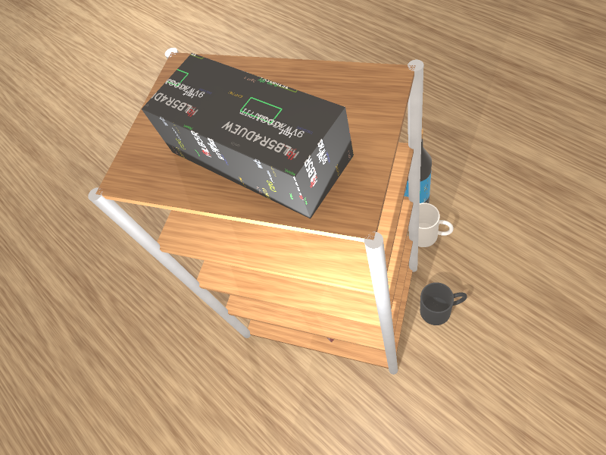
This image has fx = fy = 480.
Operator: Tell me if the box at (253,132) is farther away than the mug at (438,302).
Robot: no
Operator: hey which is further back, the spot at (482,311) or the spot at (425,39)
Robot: spot at (425,39)
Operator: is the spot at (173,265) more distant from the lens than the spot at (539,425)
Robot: no
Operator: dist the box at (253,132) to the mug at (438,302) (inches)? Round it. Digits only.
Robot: 32
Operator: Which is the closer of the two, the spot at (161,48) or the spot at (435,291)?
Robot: spot at (435,291)
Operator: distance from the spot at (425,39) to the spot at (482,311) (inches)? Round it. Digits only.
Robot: 38
